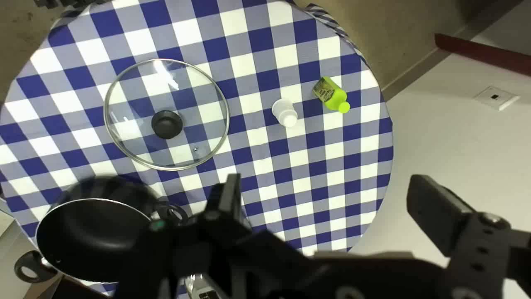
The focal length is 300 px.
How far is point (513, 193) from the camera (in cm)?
87.9
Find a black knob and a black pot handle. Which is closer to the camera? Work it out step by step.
Black knob: at (166, 121), depth ≈ 57.0 cm
Black pot handle: at (28, 261), depth ≈ 64.5 cm
Compare the depths: 57.0 < 64.5
Answer: black knob
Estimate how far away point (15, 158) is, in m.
0.627
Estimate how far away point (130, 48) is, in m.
0.553
